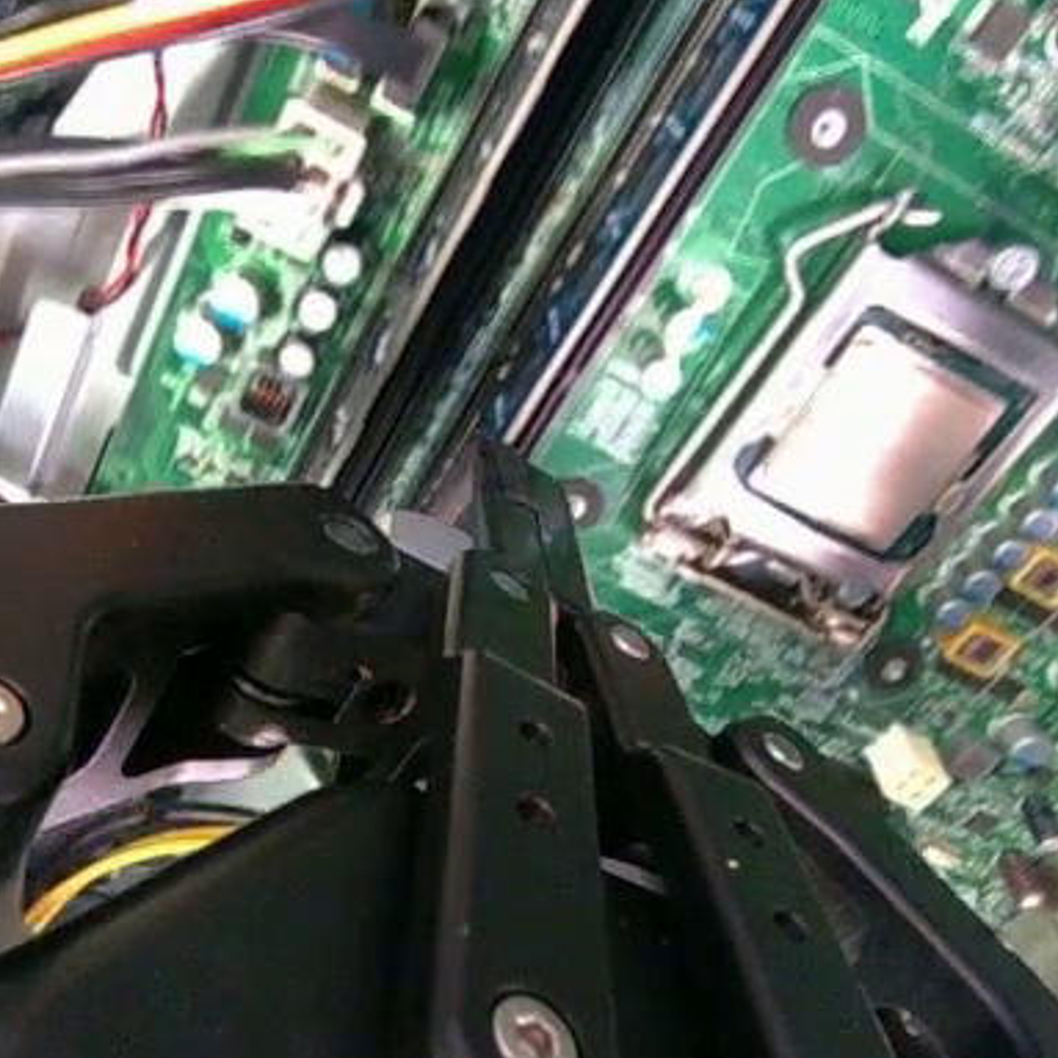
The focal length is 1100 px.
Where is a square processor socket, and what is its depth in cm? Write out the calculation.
Location: (871, 482)
Opposite edges: (818, 526), (938, 364)
Size in pixels = sqrt((938 - 818)^2 + (526 - 364)^2) = 202 px
Actual size ≈ 3.3 cm
Depth = focal length * actual size / size in pixels = 1100 * 3.3 / 202 = 18.0 cm
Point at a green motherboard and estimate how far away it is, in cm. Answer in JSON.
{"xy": [926, 446], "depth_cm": 18.6}
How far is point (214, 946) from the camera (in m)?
0.07
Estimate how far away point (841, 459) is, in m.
0.19
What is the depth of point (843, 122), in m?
0.16
